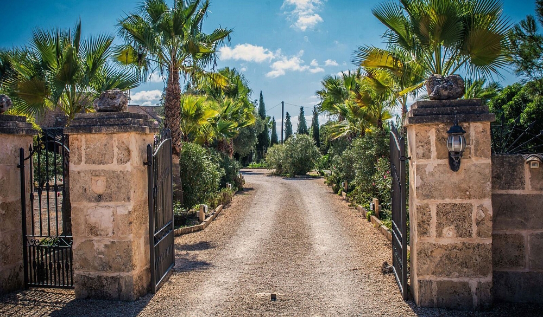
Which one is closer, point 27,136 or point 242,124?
point 27,136

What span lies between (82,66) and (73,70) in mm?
242

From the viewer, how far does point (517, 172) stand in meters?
4.02

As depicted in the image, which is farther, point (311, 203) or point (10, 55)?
point (311, 203)

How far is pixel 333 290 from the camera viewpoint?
475cm

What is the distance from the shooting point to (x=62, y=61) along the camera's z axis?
20.6ft

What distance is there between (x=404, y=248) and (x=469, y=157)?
1.27 meters

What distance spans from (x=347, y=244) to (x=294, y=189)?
958 centimetres

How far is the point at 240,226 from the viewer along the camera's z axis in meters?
9.44

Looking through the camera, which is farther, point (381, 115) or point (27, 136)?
point (381, 115)

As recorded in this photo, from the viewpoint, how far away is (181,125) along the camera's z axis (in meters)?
11.7

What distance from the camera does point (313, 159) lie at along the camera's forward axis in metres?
24.4

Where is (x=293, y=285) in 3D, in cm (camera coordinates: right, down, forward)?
(31, 176, 496)

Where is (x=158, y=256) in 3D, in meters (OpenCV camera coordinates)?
(-1.52, 1.32, 4.81)

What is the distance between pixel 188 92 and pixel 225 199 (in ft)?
17.5

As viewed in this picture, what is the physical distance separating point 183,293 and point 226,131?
39.0 feet

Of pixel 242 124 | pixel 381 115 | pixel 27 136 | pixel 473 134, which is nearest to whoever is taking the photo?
pixel 473 134

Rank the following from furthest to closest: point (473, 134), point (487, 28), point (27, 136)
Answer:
point (487, 28), point (27, 136), point (473, 134)

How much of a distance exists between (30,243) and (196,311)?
105 inches

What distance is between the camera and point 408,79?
838 centimetres

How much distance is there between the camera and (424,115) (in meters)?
3.86

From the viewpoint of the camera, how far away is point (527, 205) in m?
4.04

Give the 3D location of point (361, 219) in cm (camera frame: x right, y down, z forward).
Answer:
(251, 170, 996)
